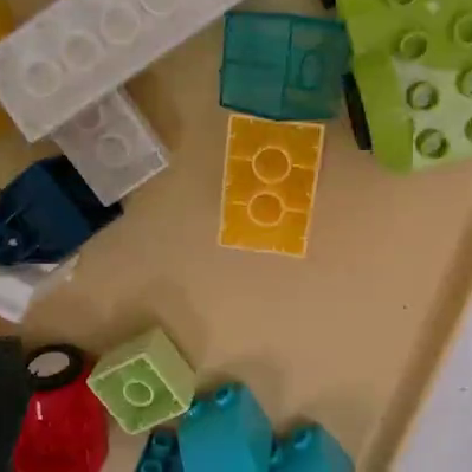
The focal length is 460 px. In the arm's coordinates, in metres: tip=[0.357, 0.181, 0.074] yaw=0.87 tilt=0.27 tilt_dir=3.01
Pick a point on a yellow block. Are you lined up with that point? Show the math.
Yellow block: pixel (272, 163)
Spot straight below the gripper: (284, 241)
Error right in the picture ≈ -0.005 m
Error up in the picture ≈ 0.027 m
Picture right, in the arm's axes = (cos(yaw), sin(yaw)) = (cos(0.87), sin(0.87)) = (0.645, 0.764)
Picture up, in the arm's axes = (-sin(yaw), cos(yaw)) = (-0.764, 0.645)
Move = error right × picture right + error up × picture up = -0.005 × (0.645, 0.764) + 0.027 × (-0.764, 0.645) = (-0.024, 0.014) m
New position = tip + move = (0.357, 0.181) + (-0.024, 0.014) = (0.333, 0.195) m
Length of the move = √((-0.024)² + 0.014²) = 0.028 m
Lined up (within 0.02 m)? 0.028 ≥ 0.02, so no
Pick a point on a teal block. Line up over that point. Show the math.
Teal block: pixel (285, 63)
Spot straight below the gripper: (284, 241)
Error right in the picture ≈ -0.001 m
Error up in the picture ≈ 0.062 m
Picture right, in the arm's axes = (cos(yaw), sin(yaw)) = (cos(0.87), sin(0.87)) = (0.645, 0.764)
Picture up, in the arm's axes = (-sin(yaw), cos(yaw)) = (-0.764, 0.645)
Move = error right × picture right + error up × picture up = -0.001 × (0.645, 0.764) + 0.062 × (-0.764, 0.645) = (-0.048, 0.039) m
New position = tip + move = (0.357, 0.181) + (-0.048, 0.039) = (0.309, 0.220) m
Length of the move = √((-0.048)² + 0.039²) = 0.062 m
Already lined up (within 0.02 m)? 0.062 ≥ 0.02, so no
